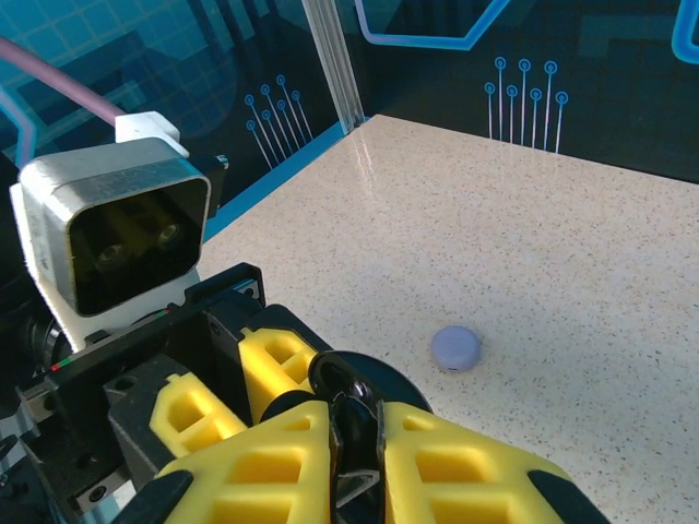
Prompt: Depth reading at the spot at (591, 130), in millimetres? Roughly is fine.
Response: 573

Prompt: How far from the camera would you say the spot at (374, 210) is, in millimetres? Roughly is fine.
Response: 649

Prompt: How far is the spot at (75, 189) from me, looking through this camera, in millimetres? Roughly is fine.
Response: 100

Prompt: How far is the spot at (506, 330) from me, looking through this camera, in millimetres? Roughly is fine.
Response: 450

Prompt: The spot at (407, 201) is how far from the camera, in millimetres? Roughly is fine.
Response: 642

Prompt: Estimate how far the spot at (75, 189) lies from the spot at (374, 210) in the physical scene. In millimetres, please. Roughly is fine.
Response: 561

